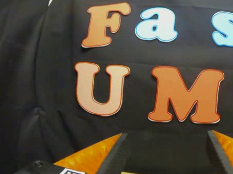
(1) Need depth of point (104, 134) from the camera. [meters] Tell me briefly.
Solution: Along the camera's viewing axis, point (104, 134) is 0.882m out.
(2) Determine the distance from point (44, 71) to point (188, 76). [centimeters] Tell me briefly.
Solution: A straight line from point (44, 71) to point (188, 76) would be 83.5cm long.
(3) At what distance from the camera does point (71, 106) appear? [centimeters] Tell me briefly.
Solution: The camera sees point (71, 106) at a depth of 93.8cm.
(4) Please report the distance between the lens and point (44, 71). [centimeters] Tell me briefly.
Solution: From where the picture was taken, point (44, 71) is about 95.7cm away.
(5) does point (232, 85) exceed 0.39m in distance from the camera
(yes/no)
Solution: yes
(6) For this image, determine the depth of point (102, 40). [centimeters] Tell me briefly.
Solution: Measured from the camera, point (102, 40) is 89.0cm away.
